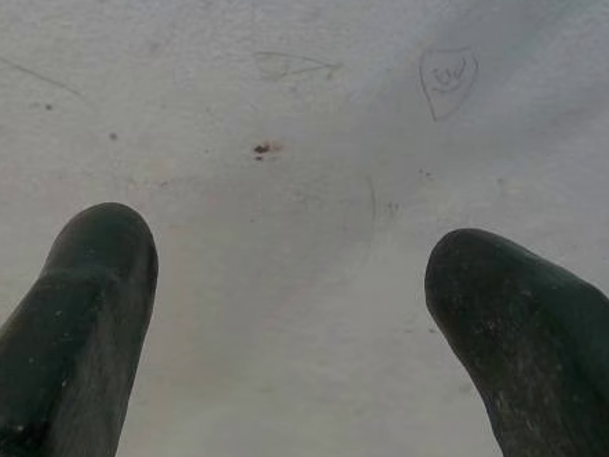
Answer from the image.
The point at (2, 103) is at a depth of 33.9 centimeters.
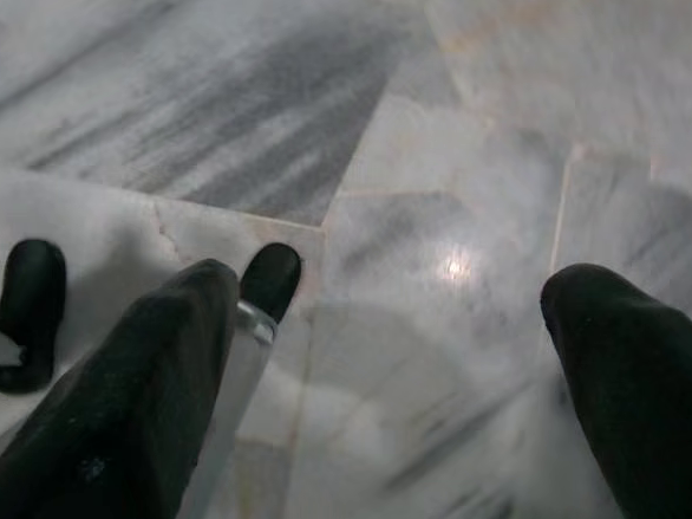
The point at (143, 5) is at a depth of 60.5 centimeters.
